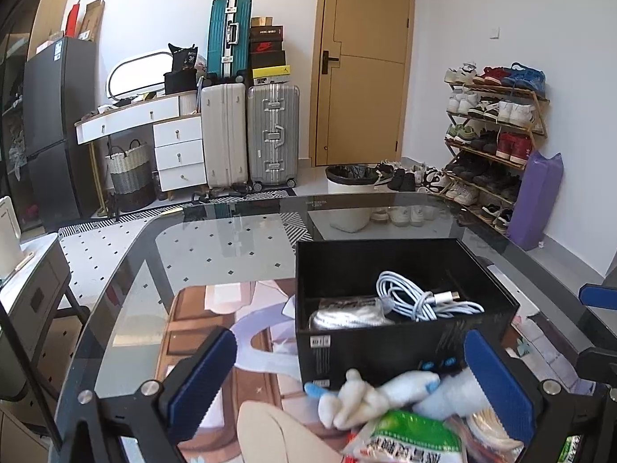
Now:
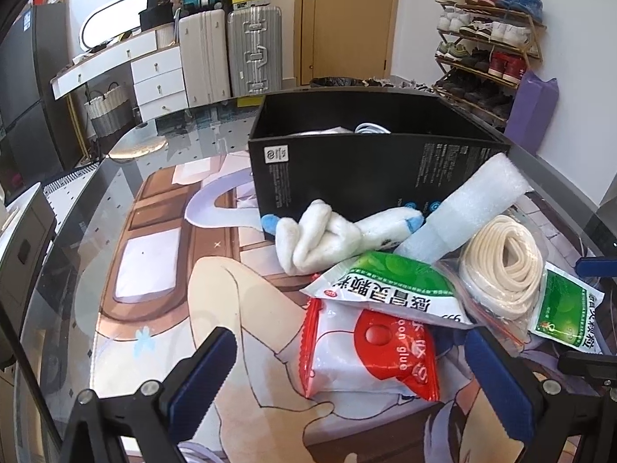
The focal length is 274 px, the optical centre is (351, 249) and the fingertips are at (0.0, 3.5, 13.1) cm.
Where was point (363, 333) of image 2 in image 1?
out of view
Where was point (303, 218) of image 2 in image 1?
[342, 392]
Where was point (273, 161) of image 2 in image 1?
[317, 346]
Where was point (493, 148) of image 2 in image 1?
[506, 312]
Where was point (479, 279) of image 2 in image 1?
[481, 423]
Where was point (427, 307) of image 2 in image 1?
[438, 462]
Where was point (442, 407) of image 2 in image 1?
out of view
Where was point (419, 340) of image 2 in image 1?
out of view
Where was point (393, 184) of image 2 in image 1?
[416, 351]
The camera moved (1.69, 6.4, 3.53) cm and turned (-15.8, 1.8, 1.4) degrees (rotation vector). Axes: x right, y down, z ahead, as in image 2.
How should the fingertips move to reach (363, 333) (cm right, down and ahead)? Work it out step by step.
In image 1: out of view, so can't triangulate
Depth by eye ≈ 12.2 cm
Right of the camera ≈ 0.6 cm
Down from the camera ≈ 3.9 cm
From the fingertips = (right, down, depth) − fingertips = (0.6, 3.9, 12.2) − (0.0, 3.5, 13.1) = (0.6, 0.4, -0.9) cm
Is that point where the fingertips would close? yes
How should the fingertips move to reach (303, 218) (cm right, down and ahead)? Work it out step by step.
In image 1: (342, 392)
Lens distortion: too large to triangulate
Depth by eye ≈ 14.8 cm
Right of the camera = (x − centre x) × depth / focal length = (303 − 351) × 14.8 / 274 = -2.6 cm
Down from the camera = (y − centre y) × depth / focal length = (218 − 249) × 14.8 / 274 = -1.7 cm
From the fingertips = (right, down, depth) − fingertips = (-2.6, -1.7, 14.8) − (0.0, 3.5, 13.1) = (-2.6, -5.2, 1.7) cm
Is that point where the fingertips would close? no
